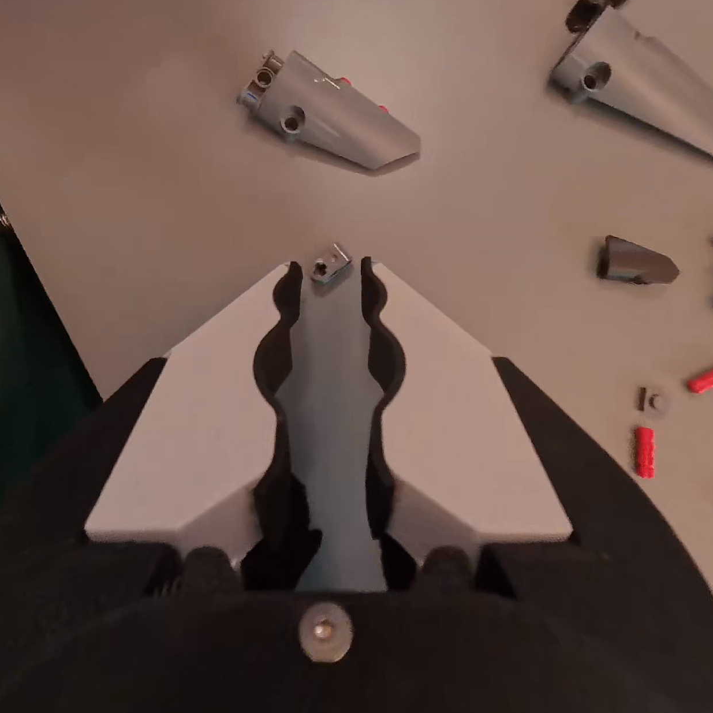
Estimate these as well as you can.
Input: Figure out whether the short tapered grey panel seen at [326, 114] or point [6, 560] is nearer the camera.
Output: point [6, 560]
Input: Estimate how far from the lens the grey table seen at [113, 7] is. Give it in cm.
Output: approximately 16 cm
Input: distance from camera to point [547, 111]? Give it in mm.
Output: approximately 161 mm
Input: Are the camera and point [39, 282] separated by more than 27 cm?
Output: no
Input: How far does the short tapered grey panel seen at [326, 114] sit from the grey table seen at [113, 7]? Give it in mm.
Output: approximately 99 mm
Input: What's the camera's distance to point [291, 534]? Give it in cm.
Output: approximately 16 cm
